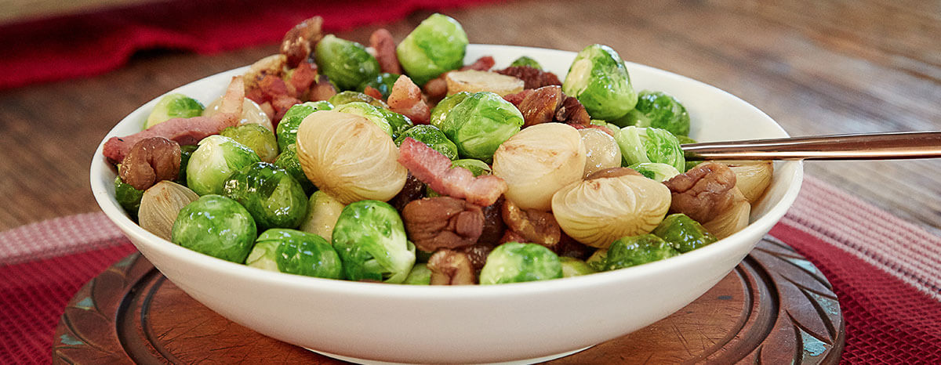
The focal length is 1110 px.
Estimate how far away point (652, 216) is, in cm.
37.8
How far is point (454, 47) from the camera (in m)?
0.526
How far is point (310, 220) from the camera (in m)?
0.397
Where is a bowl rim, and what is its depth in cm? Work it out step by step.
Location: (434, 293)
Opposite edges: (118, 225), (784, 214)
Apparent size = sqrt((784 - 118)^2 + (225 - 214)^2) = 666 px
True size: about 19.8 cm
Distance from the camera = focal length * true size / apparent size = 1110 * 19.8 / 666 = 33.0 cm
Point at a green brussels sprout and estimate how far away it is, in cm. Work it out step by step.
Location: (296, 254)
Opposite edges: (252, 248), (342, 265)
Apparent size = sqrt((342 - 252)^2 + (265 - 248)^2) = 92 px
True size: about 3.0 cm
Distance from the camera = focal length * true size / apparent size = 1110 * 3.0 / 92 = 36.2 cm
